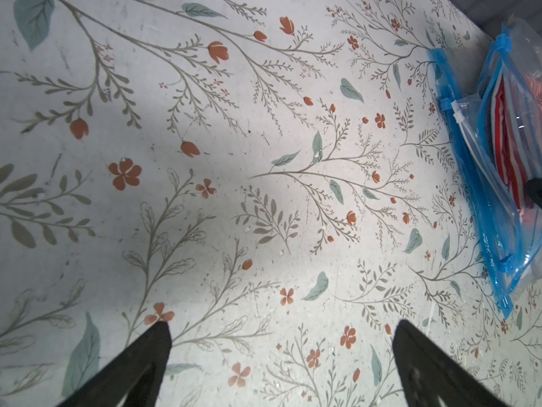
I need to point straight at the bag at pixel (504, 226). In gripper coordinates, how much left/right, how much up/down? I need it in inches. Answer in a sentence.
The sideways and vertical offset from the gripper's axis to the bag at pixel (504, 226) is 11.1 inches right and 2.5 inches down.
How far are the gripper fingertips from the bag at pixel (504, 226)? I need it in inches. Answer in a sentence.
From the end effector fingertips to the bag at pixel (504, 226) it is 13.4 inches.
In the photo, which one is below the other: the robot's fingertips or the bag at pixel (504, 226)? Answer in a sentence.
In the photo, the robot's fingertips are below the bag at pixel (504, 226).
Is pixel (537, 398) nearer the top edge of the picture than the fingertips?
No.
